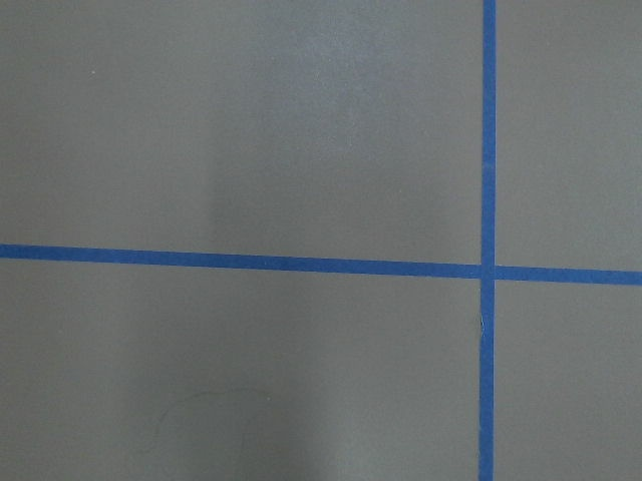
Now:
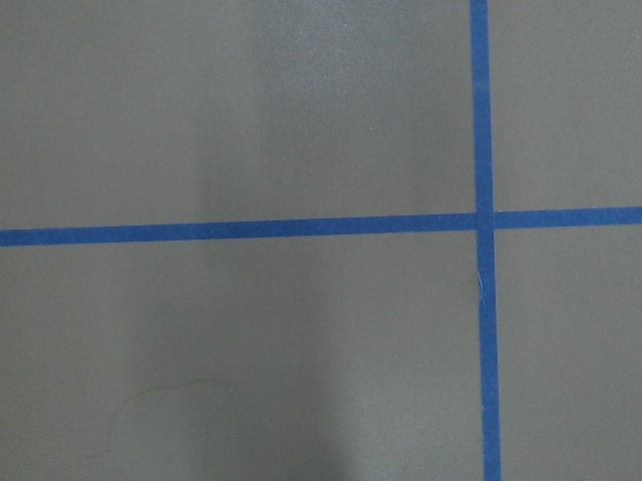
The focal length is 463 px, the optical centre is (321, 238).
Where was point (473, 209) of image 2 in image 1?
[479, 262]
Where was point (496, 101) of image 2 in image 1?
[500, 178]
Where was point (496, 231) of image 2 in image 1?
[496, 281]
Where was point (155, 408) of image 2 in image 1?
[202, 410]
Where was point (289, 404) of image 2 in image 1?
[317, 414]
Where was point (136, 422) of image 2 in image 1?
[184, 422]
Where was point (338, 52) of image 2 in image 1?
[378, 130]
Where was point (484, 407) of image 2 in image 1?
[480, 428]
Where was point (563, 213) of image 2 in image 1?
[549, 271]
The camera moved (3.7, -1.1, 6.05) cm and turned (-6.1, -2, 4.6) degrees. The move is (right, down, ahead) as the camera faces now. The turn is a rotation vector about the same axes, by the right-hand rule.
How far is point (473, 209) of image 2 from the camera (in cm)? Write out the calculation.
Match in image 1: (479, 262)
Lens distortion: small
Corrected for the turn = (479, 262) rotated by (6.1, 2, -4.6) degrees = (497, 199)
Shift in x = 497 - 473 = 24 px
Pixels from centre = 497 - 321 = 176 px
Depth = (focal length * move right - pixels from centre * move ahead) / shift = (463 * 3.7 - 176 * 6.05) / 24 = (1713.1 - 1064.8) / 24 = 648.3 / 24 = 27.0 cm
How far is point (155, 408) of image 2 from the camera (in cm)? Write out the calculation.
Match in image 1: (202, 410)
Lens distortion: small
Corrected for the turn = (202, 410) rotated by (6.1, 2, -4.6) degrees = (234, 363)
Shift in x = 234 - 155 = 79 px
Pixels from centre = 234 - 321 = -87 px
Depth = (focal length * move right - pixels from centre * move ahead) / shift = (463 * 3.7 - (-87) * 6.05) / 79 = (1713.1 - (-526.35)) / 79 = 2239.45 / 79 = 28.3 cm
